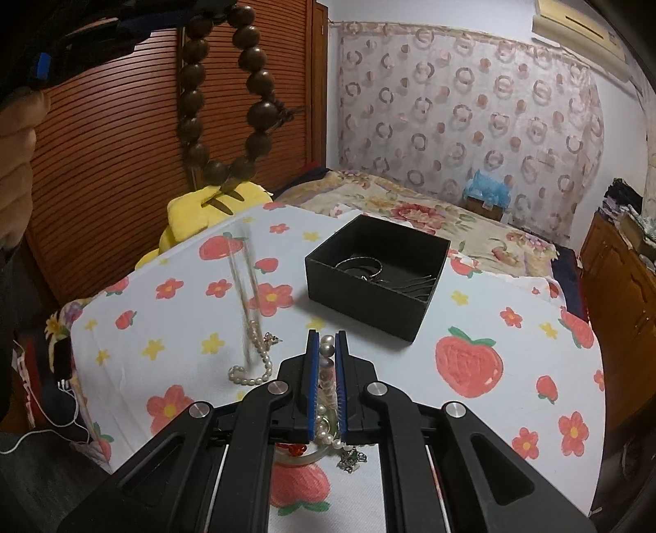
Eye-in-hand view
dist the white cloth located at 513,369 to point 297,61? Reply in plain English.
Answer:
From the white cloth located at 513,369 to point 297,61 it is 56.8 inches.
dist point 490,183 to point 396,294? Reply in plain English.
Answer:
From point 490,183 to point 396,294 it is 77.7 inches.
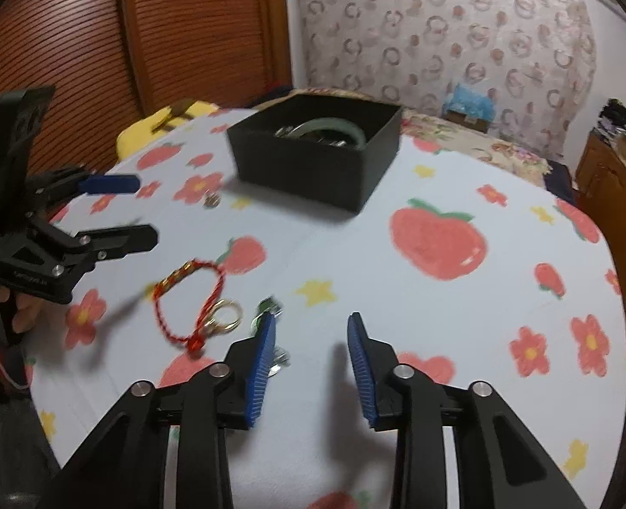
dist point 238,84 to point 391,123? Reply in plain English.
Answer:
From point 238,84 to point 391,123 it is 45.1 inches.
dist point 271,240 to point 106,235? Reply in plain English.
Answer:
From point 271,240 to point 106,235 it is 4.5 inches.
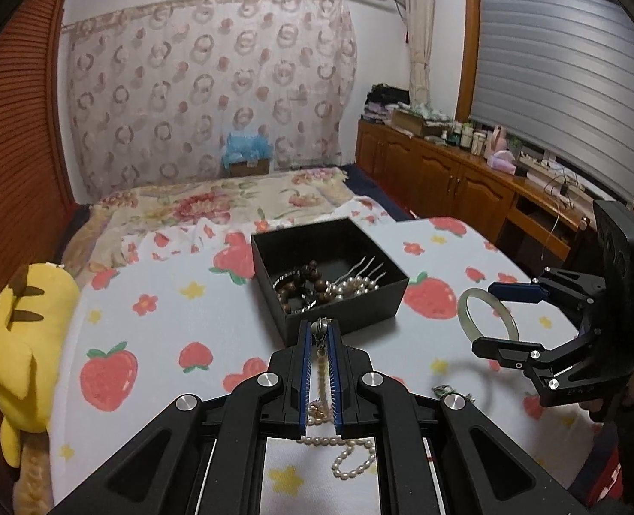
dist point 124,130 to the cloth located at 353,456? Reply in plain English.
Answer:
From point 124,130 to the cloth located at 353,456 it is 87.5 inches.
dist point 214,365 to point 314,299? Reply in plain English.
Answer:
From point 214,365 to point 314,299 it is 4.8 inches.
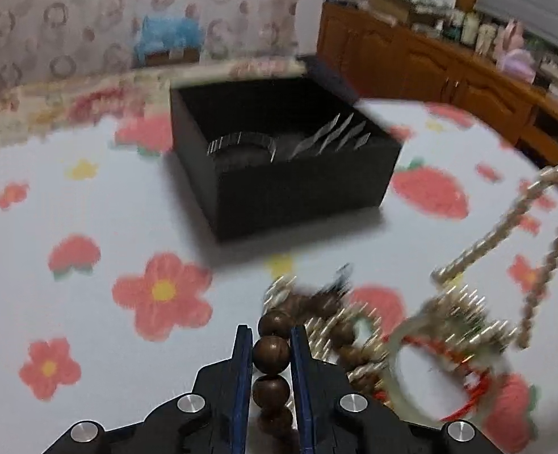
dist the open black box located at 284,158 to the strawberry-and-flower cloth located at 46,272? Reply in plain English.
Answer:
From the open black box located at 284,158 to the strawberry-and-flower cloth located at 46,272 it is 6.2 inches.
dist point 144,452 to point 172,40? Reply in plain English.
Answer:
From point 144,452 to point 172,40 it is 80.7 inches.
